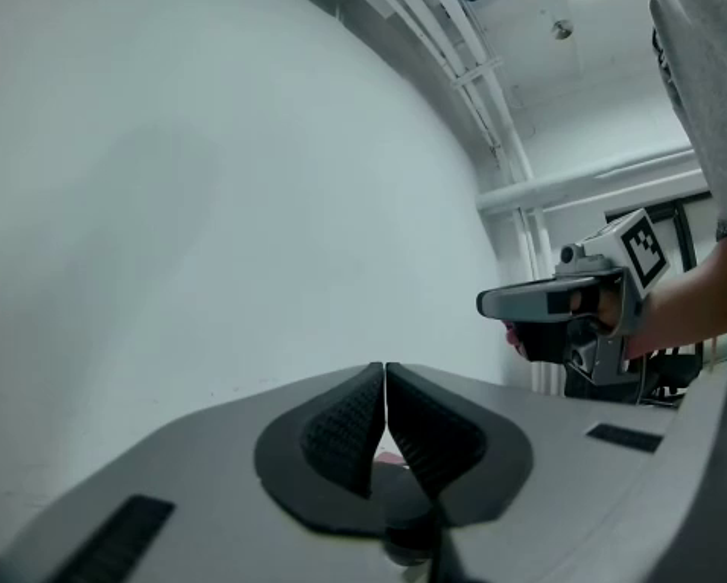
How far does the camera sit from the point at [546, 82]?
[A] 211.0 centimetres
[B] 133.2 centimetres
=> [B]
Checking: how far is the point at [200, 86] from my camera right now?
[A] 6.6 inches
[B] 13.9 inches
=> [B]
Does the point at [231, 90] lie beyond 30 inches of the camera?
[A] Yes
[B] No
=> [B]
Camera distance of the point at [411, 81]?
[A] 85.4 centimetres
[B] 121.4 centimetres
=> [B]
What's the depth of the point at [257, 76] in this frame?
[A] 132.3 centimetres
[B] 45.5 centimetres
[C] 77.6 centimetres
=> [B]
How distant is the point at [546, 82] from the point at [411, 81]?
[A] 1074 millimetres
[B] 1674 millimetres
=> [B]
